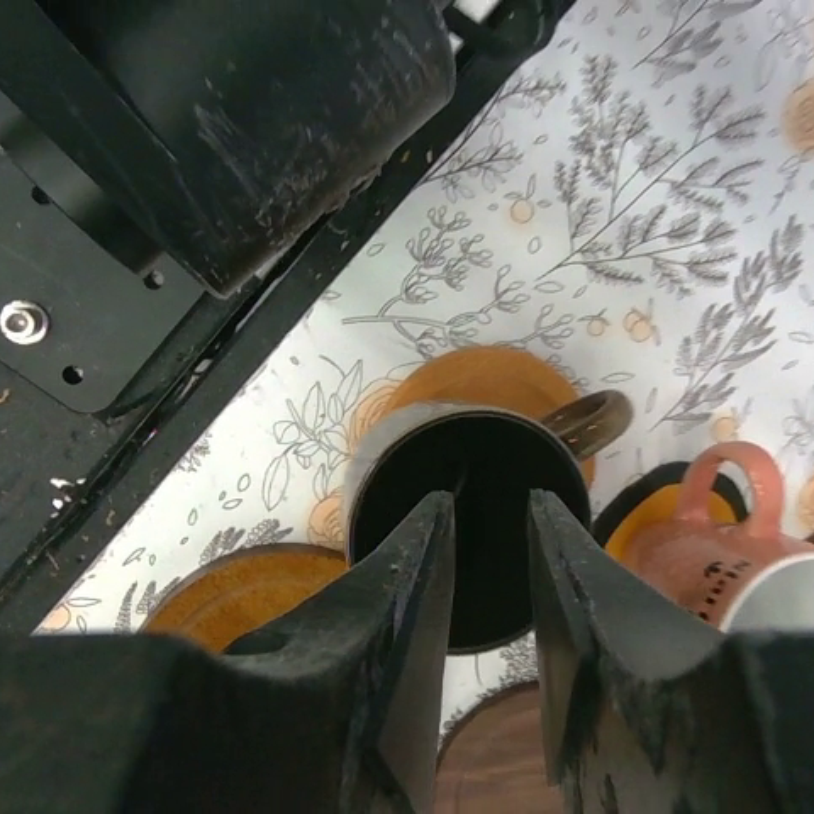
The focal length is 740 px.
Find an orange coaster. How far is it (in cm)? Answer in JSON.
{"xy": [499, 377], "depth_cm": 28.4}
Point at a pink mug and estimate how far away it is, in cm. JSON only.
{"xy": [758, 580], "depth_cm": 22.7}
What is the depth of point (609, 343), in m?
0.30
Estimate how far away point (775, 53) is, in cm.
30.5
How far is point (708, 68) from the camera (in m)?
0.30
